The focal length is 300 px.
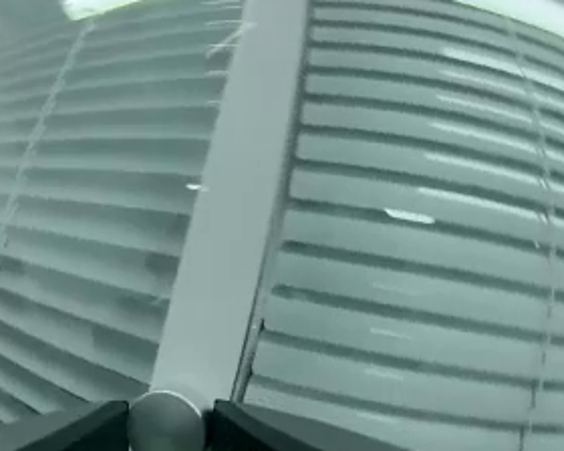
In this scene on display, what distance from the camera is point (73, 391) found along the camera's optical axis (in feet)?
0.394

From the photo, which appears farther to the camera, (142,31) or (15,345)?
(142,31)

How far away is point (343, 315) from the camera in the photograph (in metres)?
0.134

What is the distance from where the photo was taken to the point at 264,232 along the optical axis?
119mm

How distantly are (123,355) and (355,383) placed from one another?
4.34 inches

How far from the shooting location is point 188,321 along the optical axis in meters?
0.107

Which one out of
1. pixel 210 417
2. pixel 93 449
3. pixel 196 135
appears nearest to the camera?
pixel 93 449

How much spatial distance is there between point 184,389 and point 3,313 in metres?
0.146

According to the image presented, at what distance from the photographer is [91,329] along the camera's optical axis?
0.131 metres

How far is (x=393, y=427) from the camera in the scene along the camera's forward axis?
11.9 cm

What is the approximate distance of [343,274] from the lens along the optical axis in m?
0.140

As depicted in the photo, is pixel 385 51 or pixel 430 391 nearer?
pixel 430 391

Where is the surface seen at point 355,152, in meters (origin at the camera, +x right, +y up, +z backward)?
(0.037, 0.037, -0.159)

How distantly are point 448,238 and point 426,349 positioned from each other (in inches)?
1.98

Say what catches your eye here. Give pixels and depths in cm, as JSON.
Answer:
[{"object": "small round grey knob", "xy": [168, 437], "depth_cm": 9.1}]

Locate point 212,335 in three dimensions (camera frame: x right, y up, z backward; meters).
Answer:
(-0.024, -0.041, -0.106)

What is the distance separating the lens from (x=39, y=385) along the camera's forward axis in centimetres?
12.1

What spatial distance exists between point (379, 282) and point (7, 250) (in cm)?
22.5
